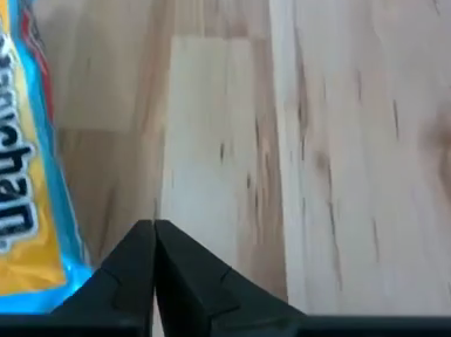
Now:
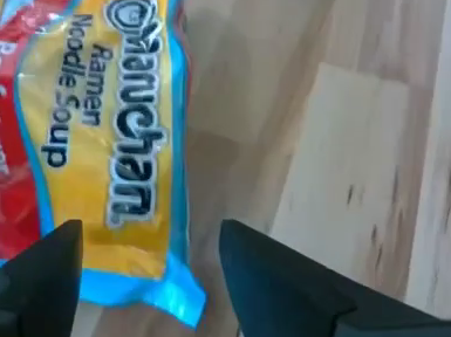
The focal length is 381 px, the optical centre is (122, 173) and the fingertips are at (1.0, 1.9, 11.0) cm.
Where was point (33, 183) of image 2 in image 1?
out of view
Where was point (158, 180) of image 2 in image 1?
[35, 194]
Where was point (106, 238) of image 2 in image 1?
out of view
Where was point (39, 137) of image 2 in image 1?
out of view
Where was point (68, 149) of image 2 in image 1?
out of view
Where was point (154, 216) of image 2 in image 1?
[39, 229]
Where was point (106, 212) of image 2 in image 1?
out of view
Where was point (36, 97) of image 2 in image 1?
out of view
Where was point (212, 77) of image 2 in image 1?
[77, 74]
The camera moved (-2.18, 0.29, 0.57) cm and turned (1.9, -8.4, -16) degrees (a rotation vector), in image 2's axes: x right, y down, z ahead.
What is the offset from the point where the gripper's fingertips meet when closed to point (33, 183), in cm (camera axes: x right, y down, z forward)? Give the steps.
In image 1: out of view, so can't triangulate
Depth: about 11.2 cm
Right of the camera = (x - centre x) * depth / focal length = (33 - 122) * 11.2 / 381 = -2.6 cm
Down from the camera = (y - centre y) * depth / focal length = (183 - 173) * 11.2 / 381 = 0.3 cm
From the fingertips = (right, down, depth) - fingertips = (-2.6, 0.3, 11.2) - (1.0, 1.9, 11.0) = (-3.6, -1.6, 0.2) cm
If I closed now, would that point be between the fingertips? maybe
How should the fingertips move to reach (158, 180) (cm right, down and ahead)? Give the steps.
In image 1: (35, 194)
Lens distortion: small
Corrected for the turn = (35, 194) rotated by (-1.9, 8.4, 16) degrees = (87, 189)
Disparity in x = 87 - 158 = -71 px
Pixels from centre = 87 - 122 = -35 px
Depth = (focal length * move right - pixels from centre * move ahead) / disparity = (381 * (-2.18) - (-35) * 0.57) / (-71) = (-830.58 - (-19.95)) / (-71) = -810.63 / (-71) = 11.4 cm
Right of the camera = (x - centre x) * depth / focal length = (158 - 122) * 11.4 / 381 = 1.1 cm
Down from the camera = (y - centre y) * depth / focal length = (180 - 173) * 11.4 / 381 = 0.2 cm
From the fingertips = (right, down, depth) - fingertips = (1.1, 0.2, 11.4) - (1.0, 1.9, 11.0) = (0.1, -1.7, 0.4) cm
If I closed now, would that point be between the fingertips? maybe
